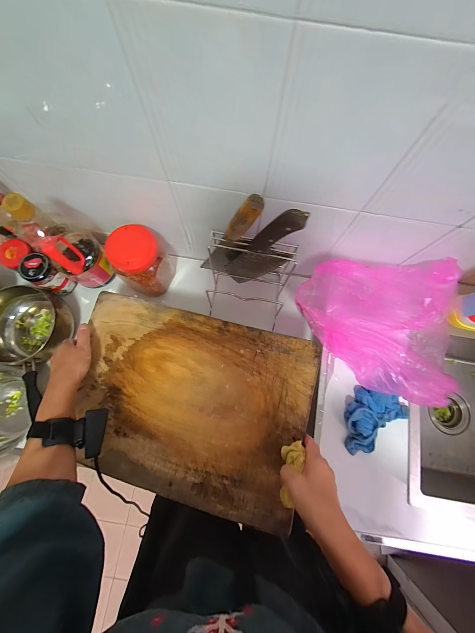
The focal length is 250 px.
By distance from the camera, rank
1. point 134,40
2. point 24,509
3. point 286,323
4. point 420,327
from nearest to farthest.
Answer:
1. point 134,40
2. point 24,509
3. point 420,327
4. point 286,323

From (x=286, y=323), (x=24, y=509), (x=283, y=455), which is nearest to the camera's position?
(x=24, y=509)

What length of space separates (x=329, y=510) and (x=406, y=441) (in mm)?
273

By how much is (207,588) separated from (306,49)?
0.633m

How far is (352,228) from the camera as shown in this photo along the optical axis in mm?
431

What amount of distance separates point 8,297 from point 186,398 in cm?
44.8

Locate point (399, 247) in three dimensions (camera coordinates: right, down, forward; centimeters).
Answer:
(29.9, -12.8, 46.6)

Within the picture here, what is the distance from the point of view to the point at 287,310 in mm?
591

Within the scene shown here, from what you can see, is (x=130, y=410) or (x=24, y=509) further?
(x=130, y=410)

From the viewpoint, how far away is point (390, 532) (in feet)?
1.448

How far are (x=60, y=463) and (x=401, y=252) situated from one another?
0.658 m

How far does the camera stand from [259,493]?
0.406 m

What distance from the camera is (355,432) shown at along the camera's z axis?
46.3 cm

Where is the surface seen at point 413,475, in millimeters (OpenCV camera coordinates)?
(323, 293, 464)

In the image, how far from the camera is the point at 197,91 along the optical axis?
0.890 ft

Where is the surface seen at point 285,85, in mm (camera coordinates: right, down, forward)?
(45, -217, 238)

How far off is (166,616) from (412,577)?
135.8 cm

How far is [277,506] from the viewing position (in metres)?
0.400

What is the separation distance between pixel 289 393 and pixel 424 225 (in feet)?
1.145

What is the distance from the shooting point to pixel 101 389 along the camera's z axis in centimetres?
47.3

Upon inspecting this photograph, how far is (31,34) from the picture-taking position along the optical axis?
612 millimetres

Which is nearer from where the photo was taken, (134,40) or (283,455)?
(134,40)

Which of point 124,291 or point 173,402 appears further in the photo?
point 124,291
